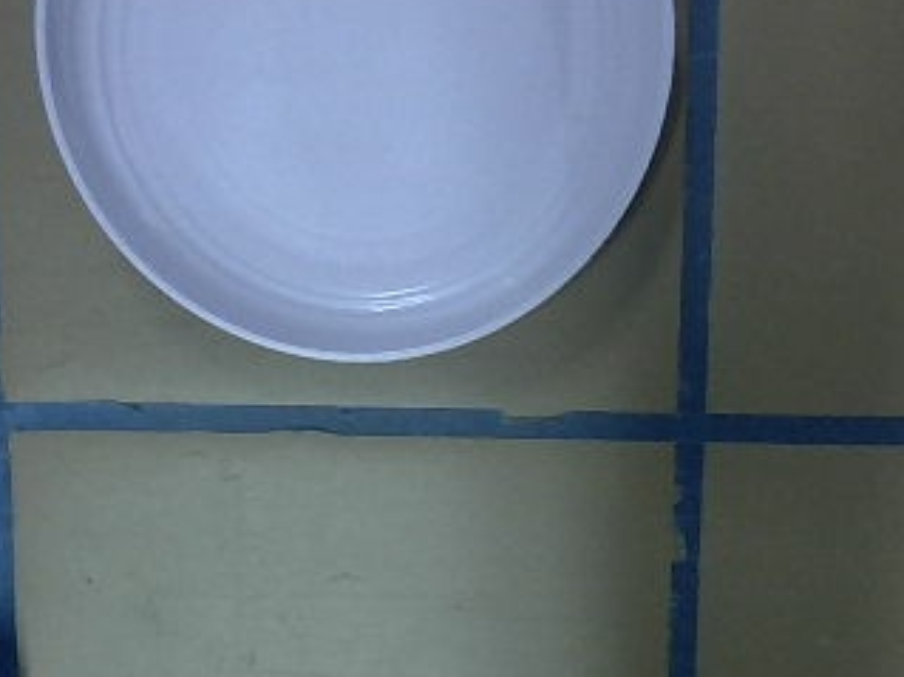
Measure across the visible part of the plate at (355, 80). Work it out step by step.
Actual size ≈ 19.5 cm
Opposite edges: (46, 104), (667, 104)
Apparent size = 667 − 46 = 621 px
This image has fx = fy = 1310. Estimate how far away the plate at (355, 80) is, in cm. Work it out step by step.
Distance from the camera = focal length × actual size ÷ apparent size = 1310 × 19.5 ÷ 621 = 41.1 cm
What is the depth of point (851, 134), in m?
0.430
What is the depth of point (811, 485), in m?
0.449
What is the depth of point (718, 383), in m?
0.444
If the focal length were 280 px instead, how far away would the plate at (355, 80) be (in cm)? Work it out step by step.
Distance from the camera = focal length × actual size ÷ apparent size = 280 × 19.5 ÷ 621 = 8.8 cm
